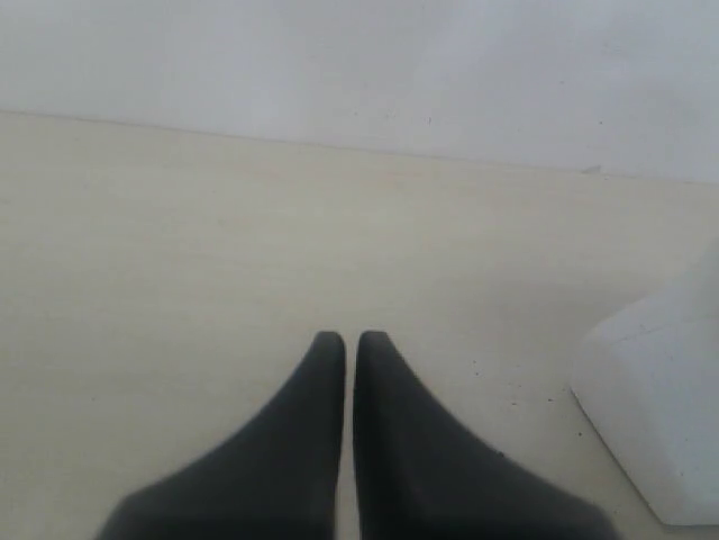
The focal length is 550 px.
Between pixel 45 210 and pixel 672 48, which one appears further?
pixel 672 48

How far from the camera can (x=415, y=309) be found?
441mm

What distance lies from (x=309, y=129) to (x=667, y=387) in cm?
45.5

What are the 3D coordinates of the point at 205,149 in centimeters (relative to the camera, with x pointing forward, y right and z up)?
(63.1, -17.3, 10.9)

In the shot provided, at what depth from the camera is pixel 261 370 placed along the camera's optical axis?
371 millimetres

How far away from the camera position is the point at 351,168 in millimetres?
633

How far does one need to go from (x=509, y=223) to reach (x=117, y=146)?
43.0cm

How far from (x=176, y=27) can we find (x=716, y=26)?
555 millimetres

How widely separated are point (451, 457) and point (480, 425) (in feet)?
1.017

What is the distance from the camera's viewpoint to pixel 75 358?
0.363 metres

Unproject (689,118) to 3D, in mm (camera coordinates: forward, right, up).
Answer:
(639, 380, 144)

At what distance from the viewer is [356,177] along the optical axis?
61.6 cm

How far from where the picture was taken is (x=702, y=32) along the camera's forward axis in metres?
0.579

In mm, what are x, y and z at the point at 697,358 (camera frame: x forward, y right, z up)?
(290, 176, -59)

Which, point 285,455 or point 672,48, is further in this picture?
point 672,48

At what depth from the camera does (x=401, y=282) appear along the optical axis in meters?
0.467

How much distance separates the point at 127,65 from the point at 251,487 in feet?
2.040

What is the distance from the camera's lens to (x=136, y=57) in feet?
1.930

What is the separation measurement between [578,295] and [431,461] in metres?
0.453

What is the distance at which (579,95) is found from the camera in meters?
0.619

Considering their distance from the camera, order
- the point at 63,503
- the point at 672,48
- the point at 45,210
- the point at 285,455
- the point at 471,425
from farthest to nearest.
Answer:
the point at 672,48, the point at 45,210, the point at 471,425, the point at 63,503, the point at 285,455

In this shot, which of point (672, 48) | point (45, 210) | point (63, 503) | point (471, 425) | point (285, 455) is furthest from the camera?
point (672, 48)
